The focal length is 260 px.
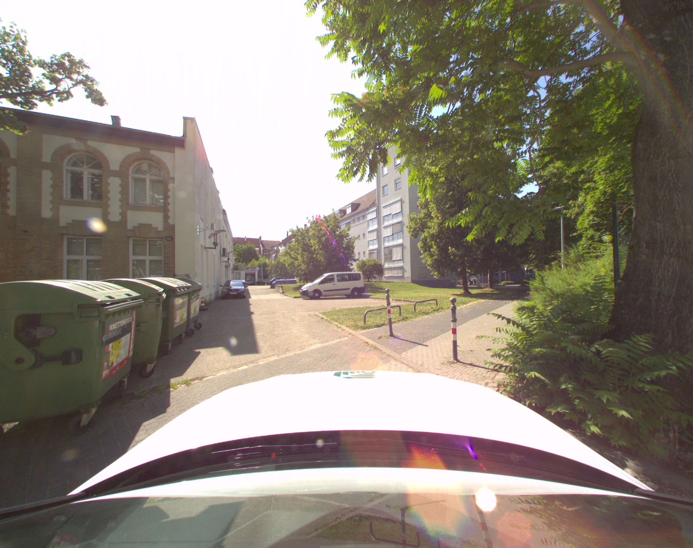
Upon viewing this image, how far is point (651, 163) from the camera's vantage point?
2426 mm

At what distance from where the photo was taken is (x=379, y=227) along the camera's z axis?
40348mm

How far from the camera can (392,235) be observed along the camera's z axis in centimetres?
3739

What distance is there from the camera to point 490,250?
16.8 metres

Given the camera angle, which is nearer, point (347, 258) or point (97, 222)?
point (97, 222)

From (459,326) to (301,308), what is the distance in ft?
23.8

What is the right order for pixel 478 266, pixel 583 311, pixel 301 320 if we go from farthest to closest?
1. pixel 478 266
2. pixel 301 320
3. pixel 583 311

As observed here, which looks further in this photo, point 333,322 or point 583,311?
point 333,322

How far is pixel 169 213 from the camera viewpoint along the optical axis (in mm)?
11688

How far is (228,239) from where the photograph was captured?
128ft

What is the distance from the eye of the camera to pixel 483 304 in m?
12.0

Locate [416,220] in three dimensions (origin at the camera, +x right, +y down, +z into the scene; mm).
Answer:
(5050, -3964, 20163)

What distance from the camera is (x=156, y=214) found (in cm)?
1155

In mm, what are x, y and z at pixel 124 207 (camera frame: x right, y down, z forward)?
(-9721, -2741, 11091)

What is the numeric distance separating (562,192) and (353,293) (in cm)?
1648

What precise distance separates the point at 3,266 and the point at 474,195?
55.1ft

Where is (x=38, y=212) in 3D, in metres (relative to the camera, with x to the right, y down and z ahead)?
(-12.06, -2.26, 9.99)

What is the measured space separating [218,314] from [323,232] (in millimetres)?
22179

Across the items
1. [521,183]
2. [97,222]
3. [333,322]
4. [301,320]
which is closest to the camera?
[521,183]

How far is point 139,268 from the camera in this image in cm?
1185

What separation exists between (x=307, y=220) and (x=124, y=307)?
26.2m

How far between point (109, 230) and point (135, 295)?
10.6 meters

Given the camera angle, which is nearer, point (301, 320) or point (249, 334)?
point (249, 334)
